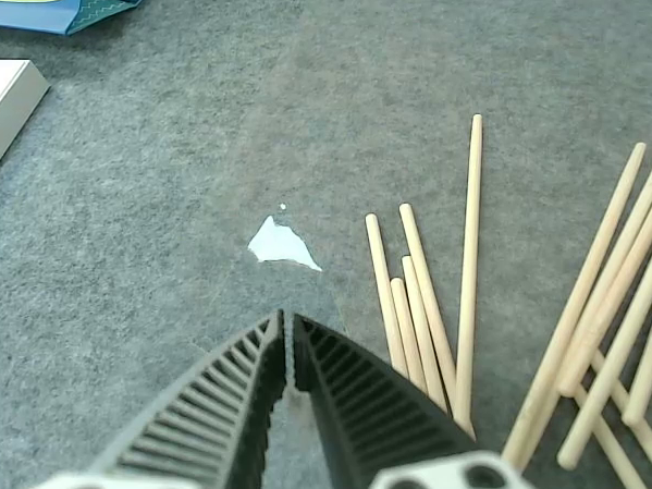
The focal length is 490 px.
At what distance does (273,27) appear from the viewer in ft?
1.098

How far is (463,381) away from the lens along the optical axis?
18.6 cm

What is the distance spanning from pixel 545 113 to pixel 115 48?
0.963ft

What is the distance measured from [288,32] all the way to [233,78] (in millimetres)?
52

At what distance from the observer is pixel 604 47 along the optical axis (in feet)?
0.888

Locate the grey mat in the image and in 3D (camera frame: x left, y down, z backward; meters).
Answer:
(434, 70), at (-0.063, -0.101, -0.285)

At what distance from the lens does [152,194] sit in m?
0.274

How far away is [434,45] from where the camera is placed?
29.6cm

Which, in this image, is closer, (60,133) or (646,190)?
(646,190)

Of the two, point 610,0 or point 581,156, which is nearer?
point 581,156

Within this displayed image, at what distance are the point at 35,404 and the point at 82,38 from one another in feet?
0.913

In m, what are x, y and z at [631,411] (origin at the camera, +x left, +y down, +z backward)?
(-0.104, 0.056, -0.167)

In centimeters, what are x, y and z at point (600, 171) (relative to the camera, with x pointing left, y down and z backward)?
(-12.8, -3.4, -23.0)

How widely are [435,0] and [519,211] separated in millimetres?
170

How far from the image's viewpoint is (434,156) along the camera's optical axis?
252 mm

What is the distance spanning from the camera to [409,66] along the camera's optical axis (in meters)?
0.290

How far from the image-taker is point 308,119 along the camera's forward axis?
0.283 metres

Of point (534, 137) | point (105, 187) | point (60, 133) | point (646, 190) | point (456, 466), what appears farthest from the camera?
point (60, 133)
